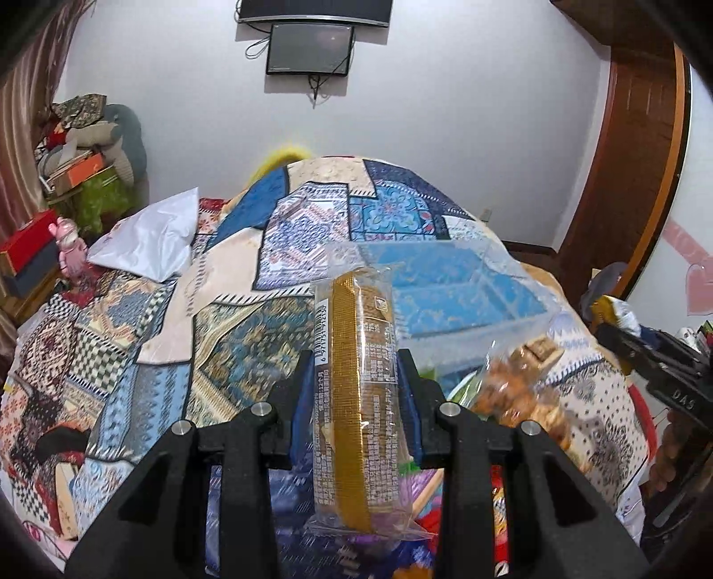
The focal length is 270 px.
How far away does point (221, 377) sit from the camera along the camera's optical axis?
24.9cm

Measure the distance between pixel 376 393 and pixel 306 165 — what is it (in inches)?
25.57

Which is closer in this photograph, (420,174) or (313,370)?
(313,370)

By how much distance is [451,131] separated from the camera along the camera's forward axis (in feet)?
4.245

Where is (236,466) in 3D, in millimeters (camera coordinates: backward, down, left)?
(-51, 43, 29)

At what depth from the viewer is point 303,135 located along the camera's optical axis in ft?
4.057

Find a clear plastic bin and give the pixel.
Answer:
(455, 290)

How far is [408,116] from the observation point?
1.229m

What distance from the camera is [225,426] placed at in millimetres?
70

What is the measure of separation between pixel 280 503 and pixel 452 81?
1.691 m

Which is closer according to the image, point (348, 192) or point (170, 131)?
point (348, 192)

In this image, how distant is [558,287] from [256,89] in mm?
1468

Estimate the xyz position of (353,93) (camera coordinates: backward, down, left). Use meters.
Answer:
(-1.124, -0.975, 0.020)

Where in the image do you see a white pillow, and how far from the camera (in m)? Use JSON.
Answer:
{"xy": [152, 236], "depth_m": 0.662}

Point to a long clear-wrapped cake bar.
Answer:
[361,401]

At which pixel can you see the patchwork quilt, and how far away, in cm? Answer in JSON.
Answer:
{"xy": [147, 356], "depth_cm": 26.6}

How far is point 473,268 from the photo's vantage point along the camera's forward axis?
41.6 centimetres

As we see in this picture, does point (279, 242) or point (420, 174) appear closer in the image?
point (279, 242)

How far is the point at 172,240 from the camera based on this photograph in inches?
26.66

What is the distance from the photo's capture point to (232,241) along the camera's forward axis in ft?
1.481

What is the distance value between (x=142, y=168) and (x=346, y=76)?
1187 mm
